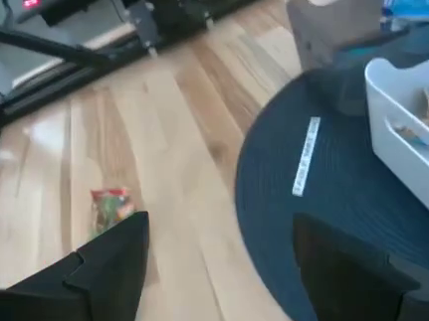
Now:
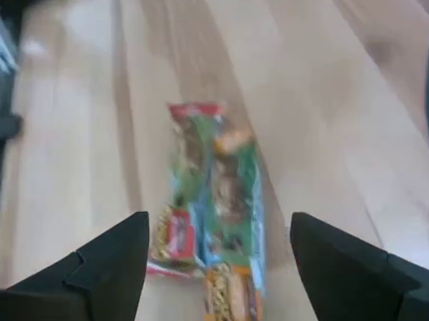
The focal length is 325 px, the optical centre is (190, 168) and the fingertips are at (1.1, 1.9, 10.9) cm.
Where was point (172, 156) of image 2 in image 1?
[90, 223]
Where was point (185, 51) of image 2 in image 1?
[108, 153]
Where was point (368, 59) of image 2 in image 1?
[209, 156]
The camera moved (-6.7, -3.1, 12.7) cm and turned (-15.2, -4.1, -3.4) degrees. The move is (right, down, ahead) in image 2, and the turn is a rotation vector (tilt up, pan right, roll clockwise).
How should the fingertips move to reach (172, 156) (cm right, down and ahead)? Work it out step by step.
In image 1: (90, 223)
Lens distortion: small
Corrected for the turn = (90, 223) rotated by (15.2, 4.1, 3.4) degrees = (115, 131)
Shift in x = 115 - 172 = -57 px
Pixels from centre = 115 - 190 = -75 px
Depth = (focal length · move right - pixels from centre · move ahead) / shift = (325 · (-6.7) - (-75) · 12.7) / (-57) = (-2177.5 - (-952.5)) / (-57) = -1225 / (-57) = 21.5 cm
Right of the camera = (x - centre x) · depth / focal length = (172 - 190) · 21.5 / 325 = -1.2 cm
Down from the camera = (y - centre y) · depth / focal length = (156 - 168) · 21.5 / 325 = -0.8 cm
From the fingertips = (right, down, depth) - fingertips = (-1.2, -0.8, 21.5) - (1.1, 1.9, 10.9) = (-2.3, -2.7, 10.6) cm
Would closing now pinch that exact spot? no
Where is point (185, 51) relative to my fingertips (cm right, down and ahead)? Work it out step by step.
In image 1: (108, 153)
Lens distortion: small
Corrected for the turn = (108, 153) rotated by (15.2, 4.1, 3.4) degrees = (133, 60)
Shift in x = 133 - 185 = -52 px
Pixels from centre = 133 - 190 = -57 px
Depth = (focal length · move right - pixels from centre · move ahead) / shift = (325 · (-6.7) - (-57) · 12.7) / (-52) = (-2177.5 - (-723.9)) / (-52) = -1453.6 / (-52) = 28.0 cm
Right of the camera = (x - centre x) · depth / focal length = (185 - 190) · 28.0 / 325 = -0.4 cm
Down from the camera = (y - centre y) · depth / focal length = (51 - 168) · 28.0 / 325 = -10.1 cm
From the fingertips = (right, down, depth) - fingertips = (-0.4, -10.1, 28.0) - (1.1, 1.9, 10.9) = (-1.5, -12.0, 17.1) cm
Would closing now pinch that exact spot? no
